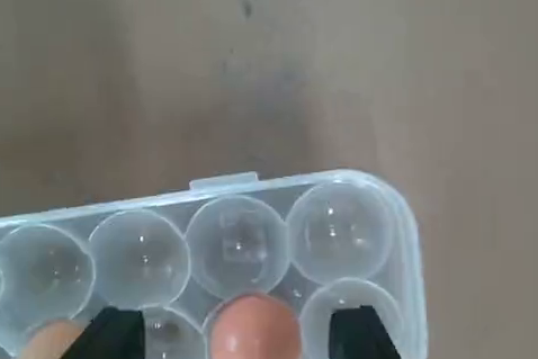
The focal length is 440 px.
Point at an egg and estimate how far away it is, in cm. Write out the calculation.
Location: (256, 343)
Edges: (209, 345), (301, 345)
Apparent span = 301 − 209 = 92 px
Actual span ≈ 4.2 cm
Distance from the camera = focal length × actual span ÷ apparent span = 440 × 4.2 ÷ 92 = 20.1 cm
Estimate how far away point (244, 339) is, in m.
0.19
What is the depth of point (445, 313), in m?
0.23
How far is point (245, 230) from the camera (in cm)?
21.1
